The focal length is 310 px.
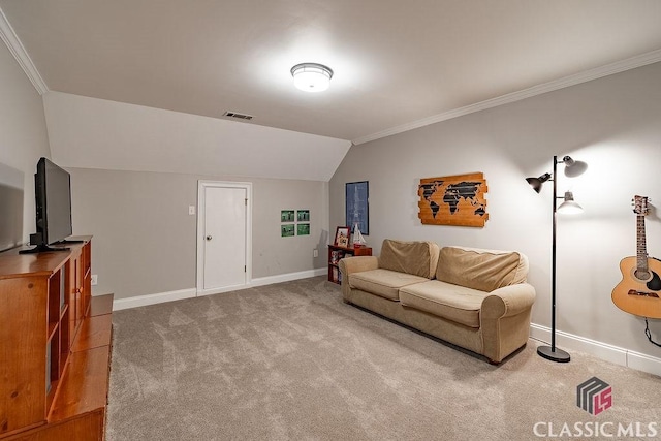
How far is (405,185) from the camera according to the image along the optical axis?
14.3 ft

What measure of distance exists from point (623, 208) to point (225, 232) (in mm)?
4662

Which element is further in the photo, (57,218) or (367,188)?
(367,188)

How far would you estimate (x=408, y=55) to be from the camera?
235 cm

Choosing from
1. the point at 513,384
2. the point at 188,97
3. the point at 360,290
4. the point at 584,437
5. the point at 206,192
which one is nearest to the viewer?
the point at 584,437

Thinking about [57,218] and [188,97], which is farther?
[188,97]

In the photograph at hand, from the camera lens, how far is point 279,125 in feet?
13.9

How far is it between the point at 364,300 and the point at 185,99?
3.02m

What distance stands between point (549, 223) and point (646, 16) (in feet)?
5.51

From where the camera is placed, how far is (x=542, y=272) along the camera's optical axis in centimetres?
302

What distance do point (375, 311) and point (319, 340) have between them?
2.90 ft

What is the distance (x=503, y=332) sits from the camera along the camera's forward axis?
2.53 metres

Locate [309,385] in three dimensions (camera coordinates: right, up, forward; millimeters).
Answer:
(-155, -1211, 2268)

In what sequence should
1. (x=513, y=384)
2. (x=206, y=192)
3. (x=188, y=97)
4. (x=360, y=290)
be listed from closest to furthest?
(x=513, y=384)
(x=188, y=97)
(x=360, y=290)
(x=206, y=192)

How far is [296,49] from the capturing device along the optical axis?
88.9 inches

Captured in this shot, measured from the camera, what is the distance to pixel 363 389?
2.21 m

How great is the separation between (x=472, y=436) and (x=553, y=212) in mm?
2055

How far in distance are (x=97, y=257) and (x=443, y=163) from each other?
4.50 m

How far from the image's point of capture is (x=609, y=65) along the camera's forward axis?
2.52 meters

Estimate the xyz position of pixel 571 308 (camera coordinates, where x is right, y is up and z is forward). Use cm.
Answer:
(221, -80, 284)

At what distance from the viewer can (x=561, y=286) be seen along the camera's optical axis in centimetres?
289

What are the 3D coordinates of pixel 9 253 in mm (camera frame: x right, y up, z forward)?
(-1860, -192, 1795)

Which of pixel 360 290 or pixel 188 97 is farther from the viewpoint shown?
pixel 360 290
